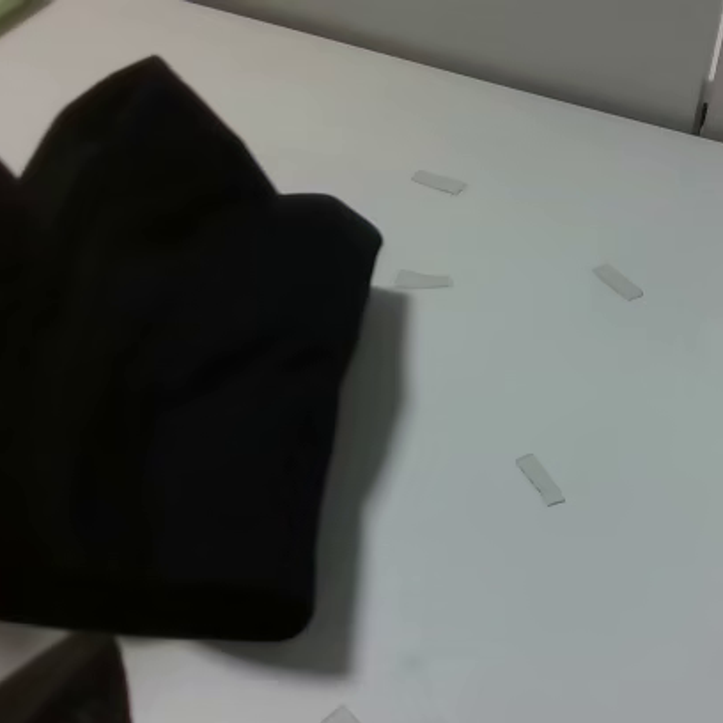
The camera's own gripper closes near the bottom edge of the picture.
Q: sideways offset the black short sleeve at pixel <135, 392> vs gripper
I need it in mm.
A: 144 mm to the left
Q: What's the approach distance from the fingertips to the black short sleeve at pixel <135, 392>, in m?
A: 0.317 m
